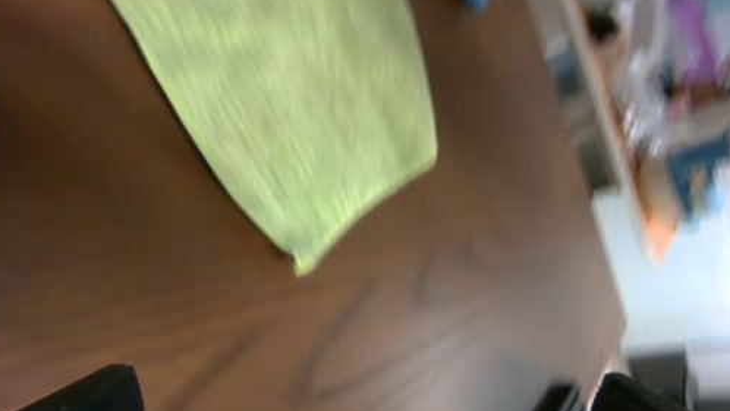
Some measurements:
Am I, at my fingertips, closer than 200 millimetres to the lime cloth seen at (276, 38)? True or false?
False
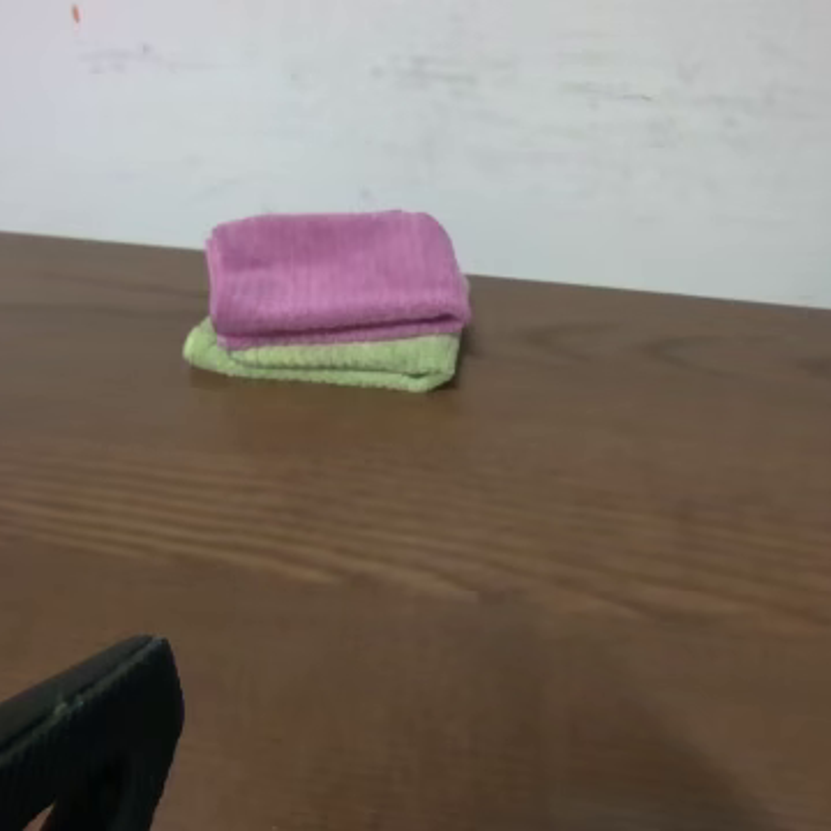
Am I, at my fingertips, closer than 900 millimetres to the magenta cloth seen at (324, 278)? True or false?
True
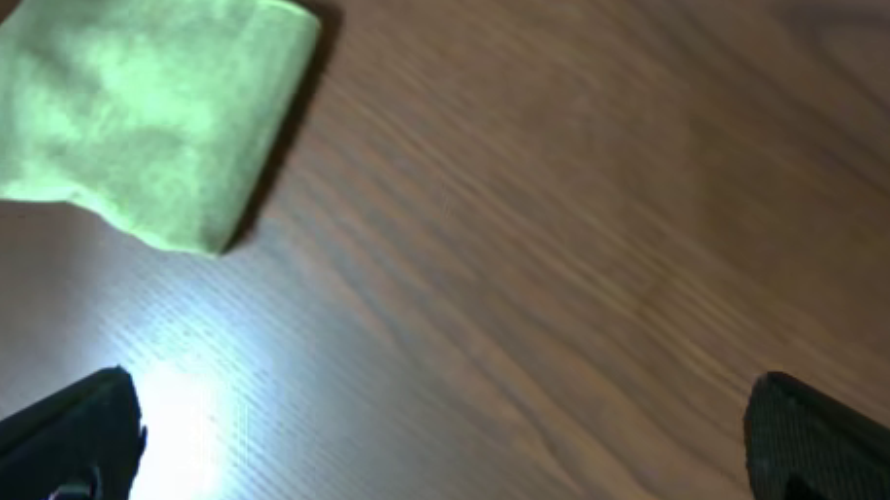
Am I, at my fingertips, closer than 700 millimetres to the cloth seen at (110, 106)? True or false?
True
